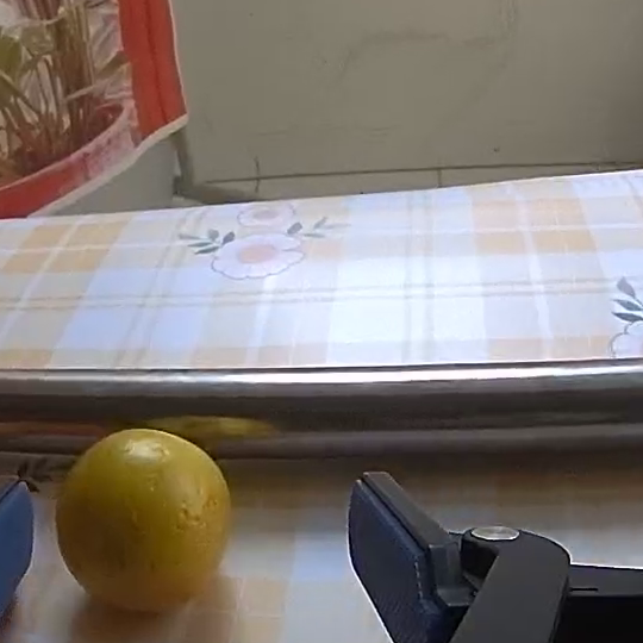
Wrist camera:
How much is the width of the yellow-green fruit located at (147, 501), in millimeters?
43 mm
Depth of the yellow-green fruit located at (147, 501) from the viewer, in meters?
0.211 m
